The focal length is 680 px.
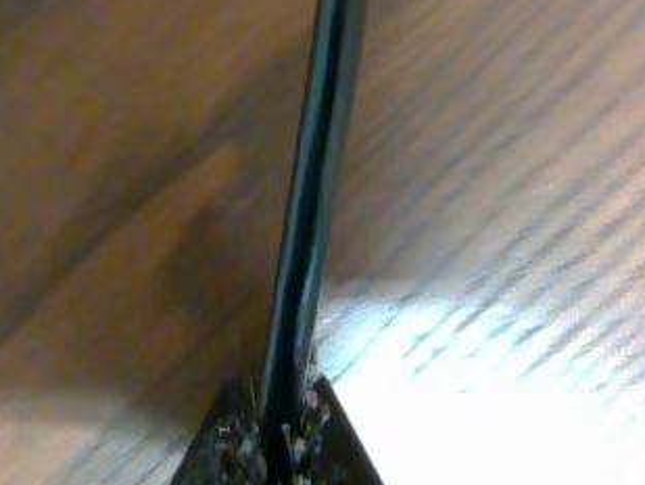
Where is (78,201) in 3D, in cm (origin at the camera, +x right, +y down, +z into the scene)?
(-3.3, -0.5, 8.8)

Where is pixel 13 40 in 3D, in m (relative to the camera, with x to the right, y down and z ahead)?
(-0.039, -0.025, 0.081)

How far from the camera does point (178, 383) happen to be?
0.10 meters

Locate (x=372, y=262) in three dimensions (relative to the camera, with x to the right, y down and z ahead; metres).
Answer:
(0.007, 0.003, 0.095)

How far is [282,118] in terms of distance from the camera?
8.8 cm

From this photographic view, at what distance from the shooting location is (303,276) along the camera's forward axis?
0.302 feet

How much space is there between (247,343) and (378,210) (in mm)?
26

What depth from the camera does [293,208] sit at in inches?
3.53

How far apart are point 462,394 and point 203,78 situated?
0.06 meters

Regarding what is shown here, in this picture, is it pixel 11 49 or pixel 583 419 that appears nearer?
pixel 11 49

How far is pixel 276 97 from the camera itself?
0.284 ft

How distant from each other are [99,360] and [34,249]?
18 mm

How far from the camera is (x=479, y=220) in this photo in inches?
3.73

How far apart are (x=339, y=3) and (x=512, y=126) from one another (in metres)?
0.03

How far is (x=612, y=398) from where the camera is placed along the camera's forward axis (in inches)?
4.11

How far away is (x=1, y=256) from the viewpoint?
3.51 inches

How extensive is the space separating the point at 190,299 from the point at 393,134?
36 mm

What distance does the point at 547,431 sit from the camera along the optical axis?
4.14 inches

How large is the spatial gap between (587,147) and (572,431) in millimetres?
42
